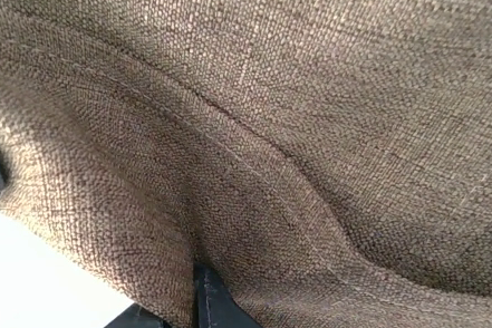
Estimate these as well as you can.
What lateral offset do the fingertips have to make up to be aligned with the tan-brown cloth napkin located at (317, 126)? Right 32 mm.
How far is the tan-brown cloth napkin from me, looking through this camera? 107 mm.
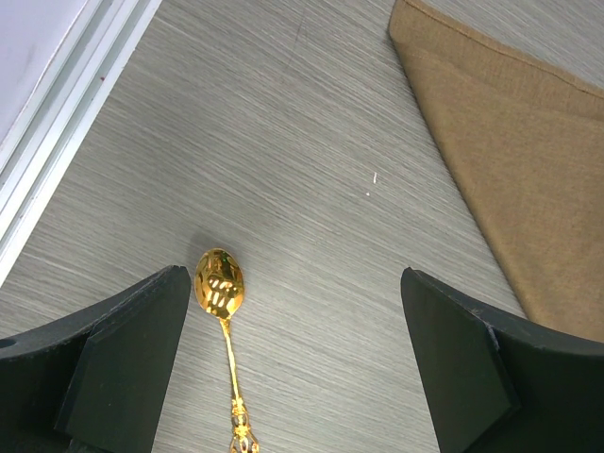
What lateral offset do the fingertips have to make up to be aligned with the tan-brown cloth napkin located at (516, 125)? Right 233 mm.
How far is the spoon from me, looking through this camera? 291 mm.
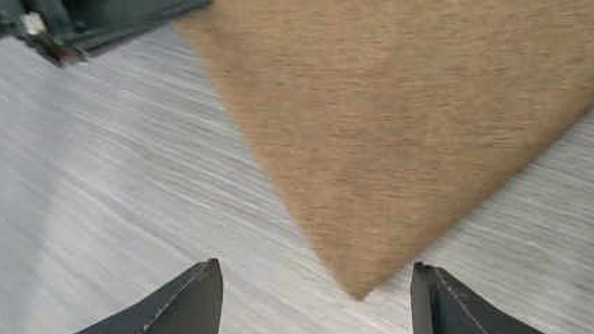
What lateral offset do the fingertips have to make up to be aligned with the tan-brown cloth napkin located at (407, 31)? Right 39 mm.
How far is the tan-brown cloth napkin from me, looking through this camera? 257 mm.
